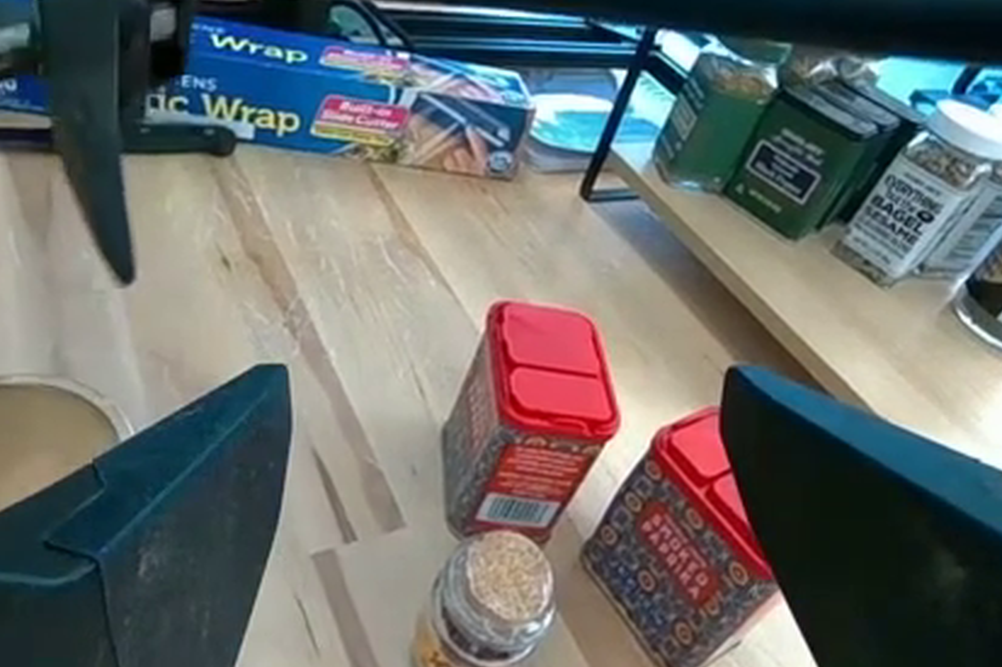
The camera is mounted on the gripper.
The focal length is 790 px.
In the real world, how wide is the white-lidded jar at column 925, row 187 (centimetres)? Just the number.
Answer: 4.3
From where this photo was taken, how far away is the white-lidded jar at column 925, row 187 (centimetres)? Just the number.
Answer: 44.9
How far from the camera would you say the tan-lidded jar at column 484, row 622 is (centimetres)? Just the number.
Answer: 24.7
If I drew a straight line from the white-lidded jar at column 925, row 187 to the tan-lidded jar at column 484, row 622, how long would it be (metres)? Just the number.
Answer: 0.369
